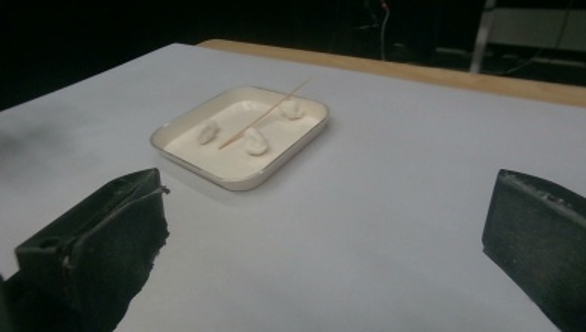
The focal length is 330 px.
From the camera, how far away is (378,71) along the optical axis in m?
0.493

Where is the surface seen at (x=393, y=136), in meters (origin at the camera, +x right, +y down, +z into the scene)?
(0.099, -0.029, 0.325)

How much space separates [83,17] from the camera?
3.036 feet

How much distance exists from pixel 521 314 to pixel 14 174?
46.2 cm

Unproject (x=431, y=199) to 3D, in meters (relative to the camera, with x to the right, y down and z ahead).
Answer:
(0.106, 0.026, 0.253)

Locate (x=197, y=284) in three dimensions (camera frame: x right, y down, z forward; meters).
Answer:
(-0.063, 0.078, 0.217)

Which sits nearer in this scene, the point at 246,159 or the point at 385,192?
the point at 385,192

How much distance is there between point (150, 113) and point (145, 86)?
0.106 m

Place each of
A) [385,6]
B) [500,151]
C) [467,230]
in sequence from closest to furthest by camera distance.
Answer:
[467,230] < [500,151] < [385,6]

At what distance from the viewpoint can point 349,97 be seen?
40.1 centimetres

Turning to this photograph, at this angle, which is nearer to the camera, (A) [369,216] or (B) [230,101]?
(A) [369,216]

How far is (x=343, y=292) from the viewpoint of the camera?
7.94 inches

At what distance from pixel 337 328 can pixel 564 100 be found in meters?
0.365

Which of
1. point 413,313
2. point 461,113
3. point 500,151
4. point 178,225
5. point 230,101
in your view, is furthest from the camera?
point 230,101

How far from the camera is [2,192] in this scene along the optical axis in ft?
1.060

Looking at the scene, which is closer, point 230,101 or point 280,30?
point 230,101

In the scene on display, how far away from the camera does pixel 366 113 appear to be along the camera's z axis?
1.201ft

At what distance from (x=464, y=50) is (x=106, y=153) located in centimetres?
179.4

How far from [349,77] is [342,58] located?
13.3cm

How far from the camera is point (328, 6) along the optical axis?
1.586 meters

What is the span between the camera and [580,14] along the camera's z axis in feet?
4.111

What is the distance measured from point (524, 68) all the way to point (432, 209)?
1926 mm

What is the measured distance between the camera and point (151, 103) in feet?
1.485
